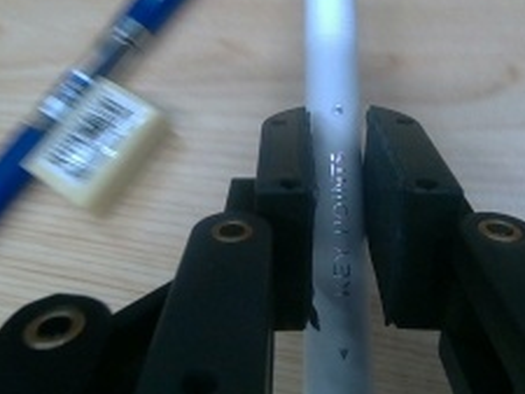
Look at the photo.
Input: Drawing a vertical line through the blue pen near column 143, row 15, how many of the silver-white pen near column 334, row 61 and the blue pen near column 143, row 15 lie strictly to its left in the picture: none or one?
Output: None.
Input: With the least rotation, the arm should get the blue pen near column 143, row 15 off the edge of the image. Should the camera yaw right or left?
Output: Right.
